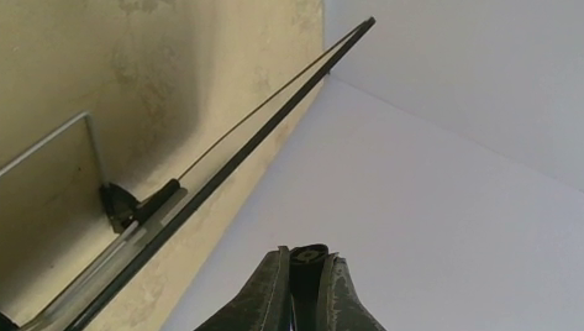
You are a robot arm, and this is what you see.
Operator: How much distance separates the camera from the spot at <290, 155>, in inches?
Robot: 38.8 inches.
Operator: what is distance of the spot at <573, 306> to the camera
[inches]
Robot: 32.6 inches.
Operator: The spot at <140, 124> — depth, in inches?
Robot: 21.3 inches.
